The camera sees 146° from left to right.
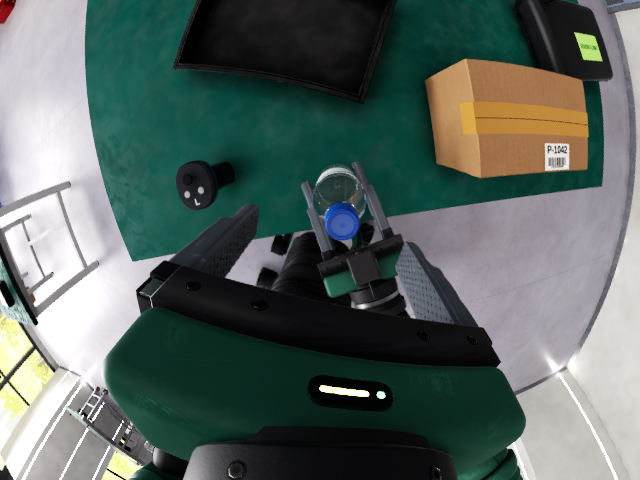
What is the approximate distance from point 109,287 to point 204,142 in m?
2.124

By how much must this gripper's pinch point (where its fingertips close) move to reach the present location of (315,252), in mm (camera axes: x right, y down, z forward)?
(-22, 42, 627)

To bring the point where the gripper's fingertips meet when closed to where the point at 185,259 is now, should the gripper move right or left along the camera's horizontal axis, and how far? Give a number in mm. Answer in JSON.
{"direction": "left", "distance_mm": 64}

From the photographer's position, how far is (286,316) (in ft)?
0.216

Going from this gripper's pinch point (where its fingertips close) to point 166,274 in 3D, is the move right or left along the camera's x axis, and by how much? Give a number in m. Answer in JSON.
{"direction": "left", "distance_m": 0.064}

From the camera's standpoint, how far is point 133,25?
11.19 inches

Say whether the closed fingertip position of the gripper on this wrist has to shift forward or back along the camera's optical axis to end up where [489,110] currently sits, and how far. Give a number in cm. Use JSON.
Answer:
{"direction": "forward", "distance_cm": 4.0}

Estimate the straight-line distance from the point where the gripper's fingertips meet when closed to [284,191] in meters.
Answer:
0.264

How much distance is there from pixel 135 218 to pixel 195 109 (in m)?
0.281

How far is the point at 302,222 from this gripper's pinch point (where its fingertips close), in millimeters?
267

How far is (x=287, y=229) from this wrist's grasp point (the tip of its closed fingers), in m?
0.278

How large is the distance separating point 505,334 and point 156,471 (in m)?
2.370

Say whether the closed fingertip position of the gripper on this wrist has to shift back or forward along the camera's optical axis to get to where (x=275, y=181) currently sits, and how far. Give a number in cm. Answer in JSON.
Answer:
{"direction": "forward", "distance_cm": 23.5}

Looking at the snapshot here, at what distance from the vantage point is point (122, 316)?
5.750ft

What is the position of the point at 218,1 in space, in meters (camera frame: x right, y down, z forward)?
(-0.183, -0.430, 0.280)

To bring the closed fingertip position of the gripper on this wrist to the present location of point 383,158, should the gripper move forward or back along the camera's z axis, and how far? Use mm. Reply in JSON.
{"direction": "forward", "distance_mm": 211}

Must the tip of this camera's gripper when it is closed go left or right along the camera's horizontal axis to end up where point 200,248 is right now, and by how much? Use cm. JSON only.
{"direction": "left", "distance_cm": 6.2}

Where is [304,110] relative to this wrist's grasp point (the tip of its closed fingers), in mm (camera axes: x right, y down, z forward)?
(-33, -209, 186)

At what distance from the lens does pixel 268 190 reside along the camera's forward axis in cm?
42.7

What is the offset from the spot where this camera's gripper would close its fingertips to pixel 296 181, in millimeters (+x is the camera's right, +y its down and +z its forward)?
(-48, -98, 234)
